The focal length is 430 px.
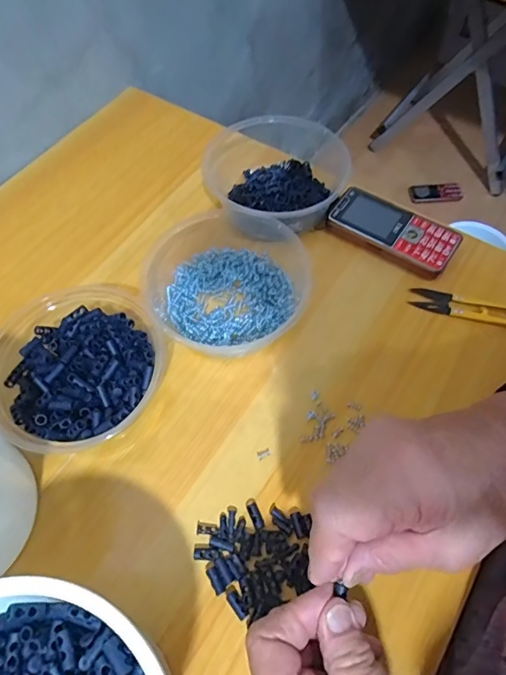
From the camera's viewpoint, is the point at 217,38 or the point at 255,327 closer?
the point at 255,327

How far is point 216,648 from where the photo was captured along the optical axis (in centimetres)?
29.5

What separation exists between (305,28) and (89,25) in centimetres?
55.5

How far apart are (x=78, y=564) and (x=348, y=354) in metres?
0.271

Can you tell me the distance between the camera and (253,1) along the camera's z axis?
70.8 cm

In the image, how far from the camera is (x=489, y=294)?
1.340ft

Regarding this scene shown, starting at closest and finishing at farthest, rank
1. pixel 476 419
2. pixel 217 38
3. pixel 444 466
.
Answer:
pixel 444 466 → pixel 476 419 → pixel 217 38

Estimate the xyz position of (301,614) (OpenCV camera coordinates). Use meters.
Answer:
(0.026, 0.146, 0.229)

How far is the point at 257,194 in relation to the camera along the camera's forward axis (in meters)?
0.468

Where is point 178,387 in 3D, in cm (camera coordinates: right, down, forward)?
(-6.6, 4.4, 38.3)

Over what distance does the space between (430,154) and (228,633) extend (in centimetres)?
130.6

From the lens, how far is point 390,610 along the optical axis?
0.292 meters

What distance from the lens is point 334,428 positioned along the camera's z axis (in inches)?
14.13

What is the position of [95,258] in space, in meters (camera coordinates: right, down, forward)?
(-0.165, -0.083, 0.455)

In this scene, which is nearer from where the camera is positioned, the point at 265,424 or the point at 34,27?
the point at 265,424

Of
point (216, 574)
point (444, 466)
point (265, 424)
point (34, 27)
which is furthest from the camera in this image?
point (34, 27)

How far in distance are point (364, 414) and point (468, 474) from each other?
0.160 m

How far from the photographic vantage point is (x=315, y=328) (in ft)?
1.309

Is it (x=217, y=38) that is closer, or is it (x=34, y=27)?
(x=34, y=27)

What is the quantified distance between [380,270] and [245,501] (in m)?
0.257

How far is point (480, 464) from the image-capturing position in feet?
0.677

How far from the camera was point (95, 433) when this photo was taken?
31.5 centimetres

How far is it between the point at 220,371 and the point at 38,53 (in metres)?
0.399
